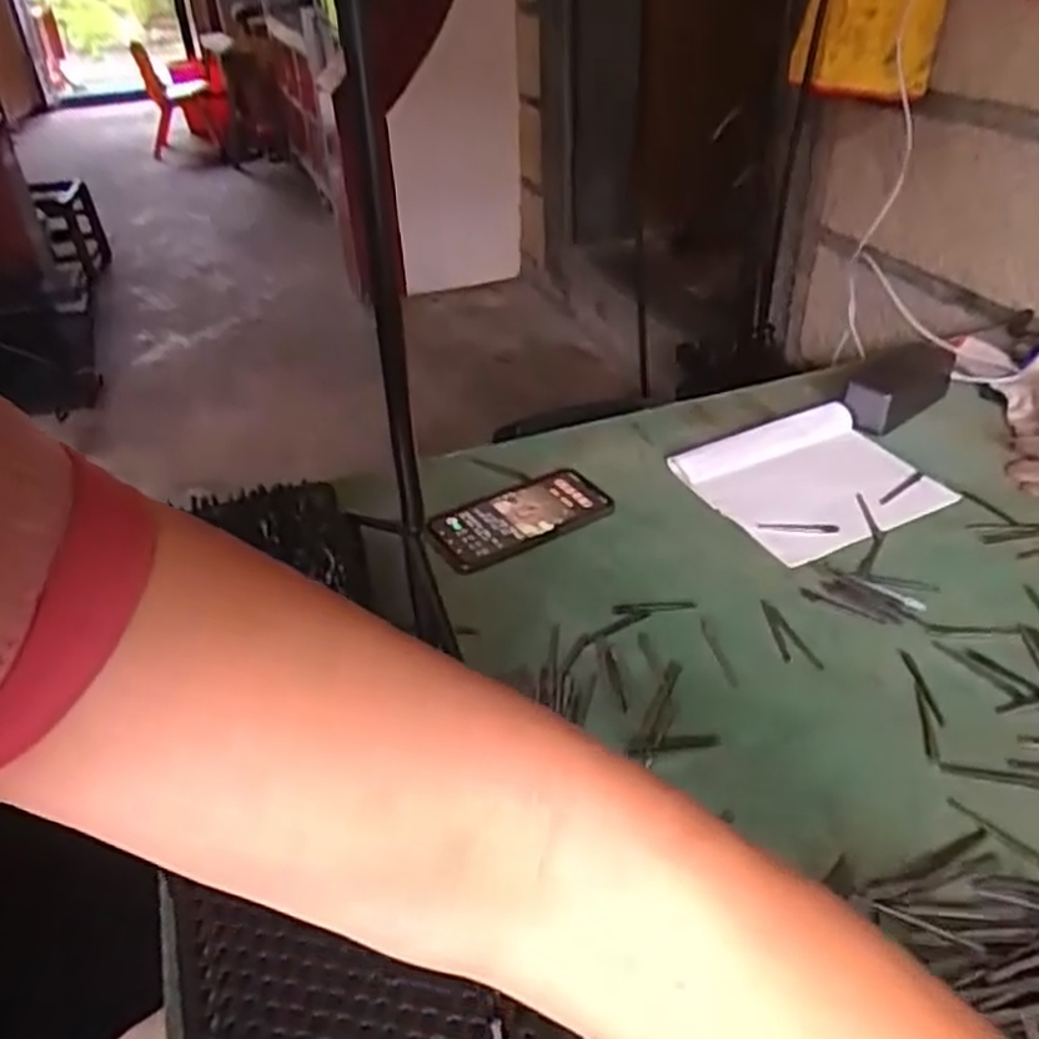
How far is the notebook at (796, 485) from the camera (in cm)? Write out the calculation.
Edges: (668, 458), (959, 500)
Physical size across the line of sight ≈ 27.1 cm
Size in the image = √((959 − 668)² + (500 − 458)²) = 294 px
Focal length ≈ 860 px
Distance from the camera = focal length × physical size ÷ size in the image = 860 × 27.1 ÷ 294 = 79.3 cm
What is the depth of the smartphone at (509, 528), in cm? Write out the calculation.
Edges: (436, 551), (601, 489)
Physical size across the line of sight ≈ 15.6 cm
Size in the image = √((601 − 436)² + (551 − 489)²) = 176 px
Distance from the camera = focal length × physical size ÷ size in the image = 860 × 15.6 ÷ 176 = 76.2 cm
